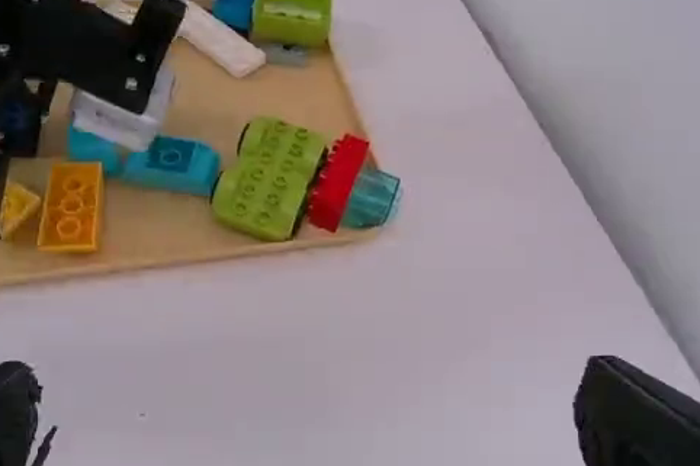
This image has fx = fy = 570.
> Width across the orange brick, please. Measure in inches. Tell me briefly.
To grasp the orange brick, the gripper must open about 1.4in.
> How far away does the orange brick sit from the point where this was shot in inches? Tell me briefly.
Seen from the camera, the orange brick lies at a depth of 14.1in.
